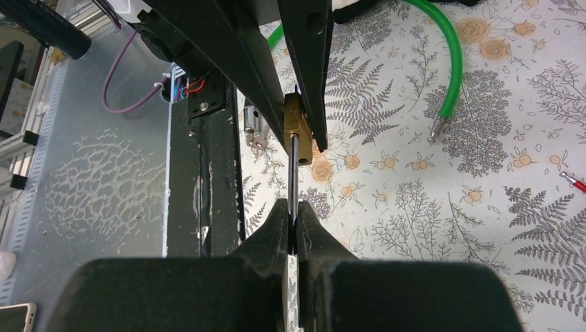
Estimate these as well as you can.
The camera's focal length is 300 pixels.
Query: Tell me which of the surface at (18, 277) and the shackle seen at (293, 173) is more distant from the lens.
Result: the surface at (18, 277)
Query: How much depth separates the surface at (524, 122) from the key seen at (254, 133)?
Result: roughly 11.7cm
Query: From where this photo was taken, how far away is the surface at (303, 232)?
Result: roughly 9.9cm
Query: Please tell me the depth of the surface at (503, 142) as seen from the camera.
Result: roughly 31.2cm
